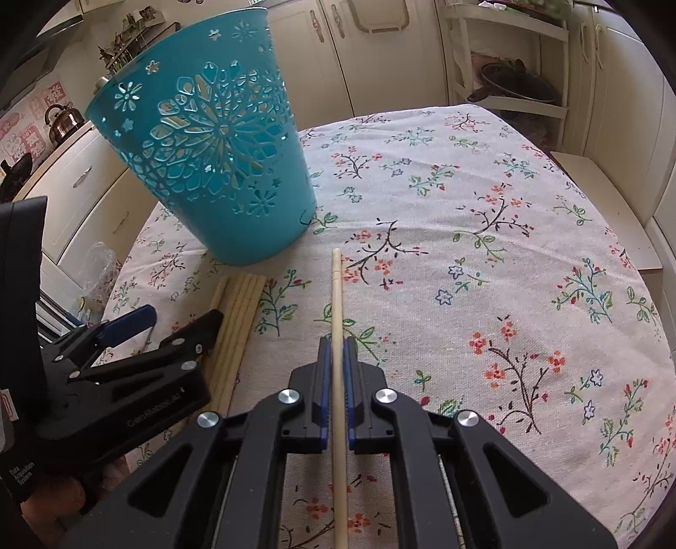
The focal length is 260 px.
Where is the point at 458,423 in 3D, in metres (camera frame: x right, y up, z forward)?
(0.035, -0.041, 0.062)

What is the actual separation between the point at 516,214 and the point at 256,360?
0.640 ft

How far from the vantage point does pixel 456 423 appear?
62mm

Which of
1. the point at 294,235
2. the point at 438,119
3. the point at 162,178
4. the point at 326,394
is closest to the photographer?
the point at 326,394

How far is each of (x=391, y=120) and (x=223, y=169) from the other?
238mm

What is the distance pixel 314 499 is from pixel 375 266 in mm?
131

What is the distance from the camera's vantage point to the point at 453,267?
140 mm

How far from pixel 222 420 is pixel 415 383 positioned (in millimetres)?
84

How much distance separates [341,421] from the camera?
0.329 feet

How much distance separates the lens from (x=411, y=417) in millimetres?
67

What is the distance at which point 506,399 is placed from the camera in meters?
0.09

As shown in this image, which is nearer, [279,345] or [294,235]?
[279,345]

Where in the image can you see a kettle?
(63, 122)

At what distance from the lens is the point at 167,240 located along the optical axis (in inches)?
9.51

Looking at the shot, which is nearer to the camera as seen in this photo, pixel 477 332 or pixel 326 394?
pixel 326 394

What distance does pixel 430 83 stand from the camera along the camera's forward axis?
677 millimetres

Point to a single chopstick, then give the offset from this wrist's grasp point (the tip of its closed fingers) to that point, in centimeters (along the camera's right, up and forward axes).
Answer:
(335,292), offset (-0.3, 3.1, 1.7)

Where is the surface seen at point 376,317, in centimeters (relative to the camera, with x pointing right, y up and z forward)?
(2.0, -1.8, 13.6)

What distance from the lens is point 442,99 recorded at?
721 millimetres
